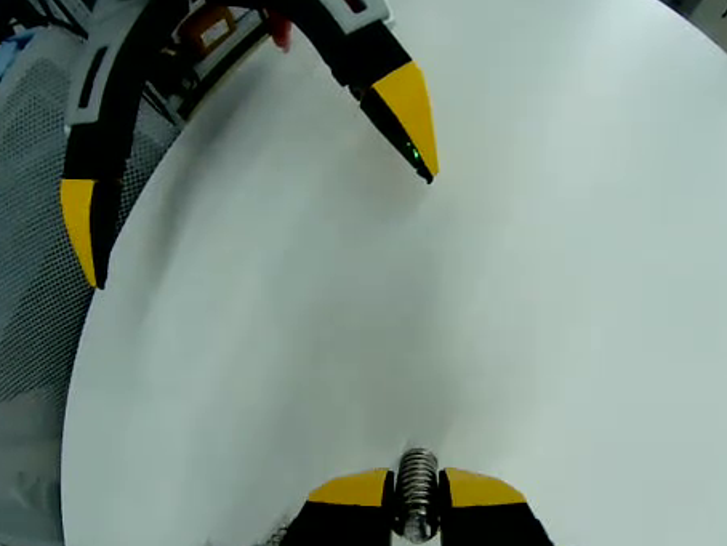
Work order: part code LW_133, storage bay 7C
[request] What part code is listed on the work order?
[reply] LW_133
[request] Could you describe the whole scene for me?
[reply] A white tabletop with a curved edge fills most of the view. At the bottom, yellow and black fingertips pinch a shiny, coiled metal piece, while a second gripper with matching tips reaches in from the upper left with its fingers spread. Grey mesh material and some clutter are visible beyond the table's edge.
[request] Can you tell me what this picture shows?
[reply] A gripper with yellow and black fingertips holds a coiled metal piece over a white surface, with another yellow-tipped gripper nearby.
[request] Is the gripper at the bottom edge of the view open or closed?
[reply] It is closed around a ribbed metal piece.
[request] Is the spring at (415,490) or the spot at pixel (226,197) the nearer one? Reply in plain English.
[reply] That would be the spring at (415,490).
